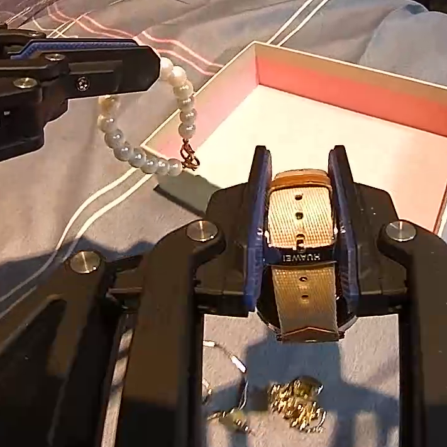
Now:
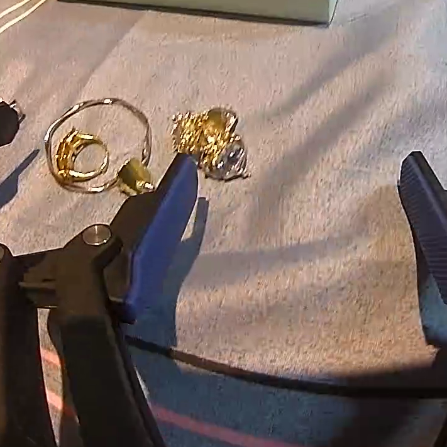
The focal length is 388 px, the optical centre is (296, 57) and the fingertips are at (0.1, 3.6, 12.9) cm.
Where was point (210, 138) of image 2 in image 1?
[299, 407]
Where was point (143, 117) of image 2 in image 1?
[241, 367]
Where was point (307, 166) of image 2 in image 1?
[370, 433]
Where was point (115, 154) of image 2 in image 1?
[216, 393]
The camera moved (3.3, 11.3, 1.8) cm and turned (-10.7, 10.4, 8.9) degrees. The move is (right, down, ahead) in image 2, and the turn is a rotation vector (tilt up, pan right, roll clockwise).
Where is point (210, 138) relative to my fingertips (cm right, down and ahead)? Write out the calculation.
In image 1: (299, 407)
Lens distortion: too large to triangulate
Estimated depth ≈ 14.6 cm
Right of the camera ≈ -3.3 cm
Down from the camera ≈ 3.2 cm
From the fingertips = (right, down, depth) − fingertips = (-3.3, 3.2, 14.6) − (0.1, 3.6, 12.9) = (-3.4, -0.4, 1.7) cm
Between the fingers? no
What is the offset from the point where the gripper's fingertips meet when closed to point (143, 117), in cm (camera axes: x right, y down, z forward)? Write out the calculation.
In image 1: (241, 367)
Lens distortion: too large to triangulate
Estimated depth ≈ 16.4 cm
Right of the camera ≈ -6.9 cm
Down from the camera ≈ 2.7 cm
From the fingertips = (right, down, depth) − fingertips = (-6.9, 2.7, 16.4) − (0.1, 3.6, 12.9) = (-7.0, -0.9, 3.5) cm
Between the fingers? no
